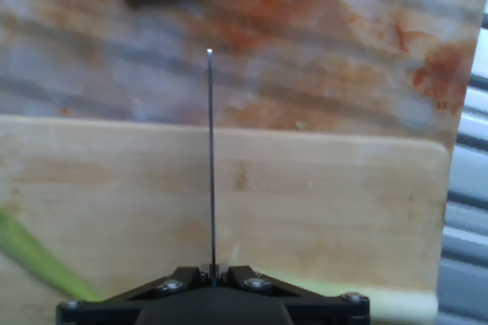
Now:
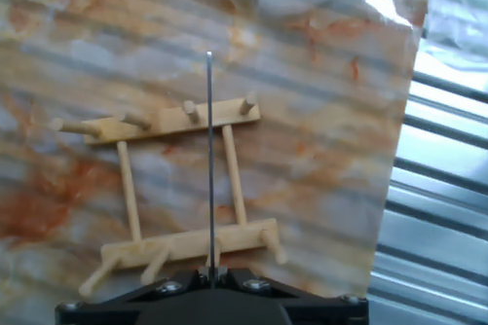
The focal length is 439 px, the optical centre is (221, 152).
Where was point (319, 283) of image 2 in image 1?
[420, 11]
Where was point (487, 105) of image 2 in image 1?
out of view
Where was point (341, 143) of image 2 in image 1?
out of view
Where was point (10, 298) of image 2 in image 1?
out of view
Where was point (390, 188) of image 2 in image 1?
out of view
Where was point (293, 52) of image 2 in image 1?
out of view
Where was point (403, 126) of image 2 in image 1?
out of view
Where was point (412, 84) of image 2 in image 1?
out of view
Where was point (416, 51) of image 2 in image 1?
out of view
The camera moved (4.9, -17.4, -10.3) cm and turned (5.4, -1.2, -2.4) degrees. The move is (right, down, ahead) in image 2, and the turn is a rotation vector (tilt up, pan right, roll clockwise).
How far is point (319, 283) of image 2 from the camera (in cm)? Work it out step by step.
Match in image 1: (420, 11)
Lens distortion: small
With the camera's turn undone = (420, 11) rotated by (-5.4, 1.2, 2.4) degrees = (431, 63)
Shift in y = 63 - 283 = -220 px
Pixels from centre = 63 - 152 = -89 px
Depth = (focal length × move down - pixels from centre × move ahead) / shift = (439 × (-17.4) - (-89) × (-10.3)) / (-220) = (-7638.6 - 916.7) / (-220) = -8555.3 / (-220) = 38.9 cm
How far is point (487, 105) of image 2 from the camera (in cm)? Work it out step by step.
Match in image 1: out of view, so can't triangulate
Estimated depth ≈ 39.5 cm
